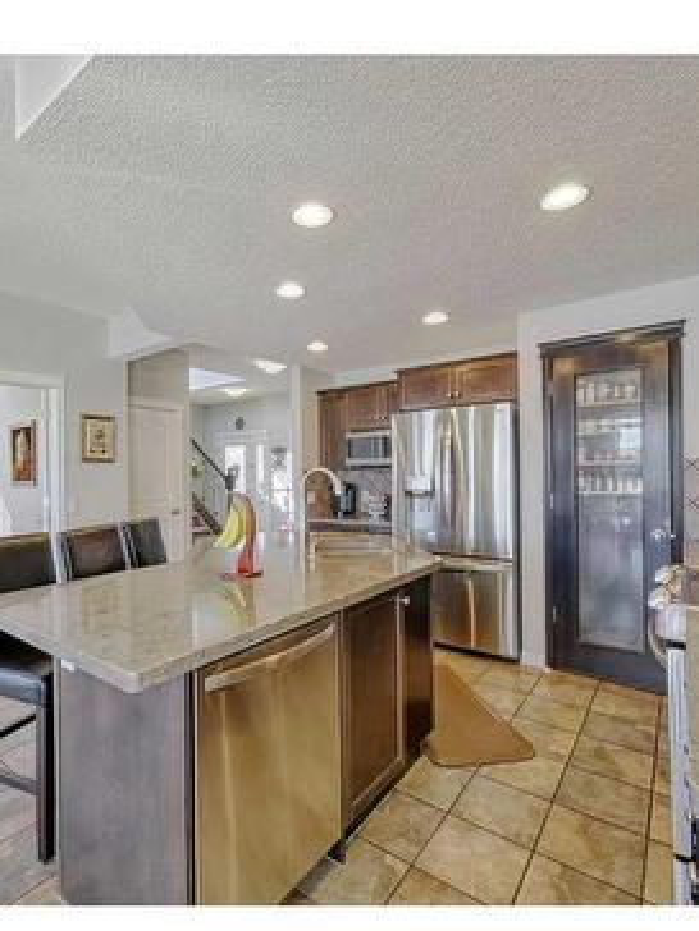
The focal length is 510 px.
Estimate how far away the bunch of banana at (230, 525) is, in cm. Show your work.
Edge pixels: (240, 496), (219, 548)
Physical span ≈ 23.1 cm
Span in pixels = √((240 - 219)² + (548 - 496)²) = 56 px
Distance from the camera = focal length × physical span / span in pixels = 510 × 23.1 / 56 = 210.4 cm
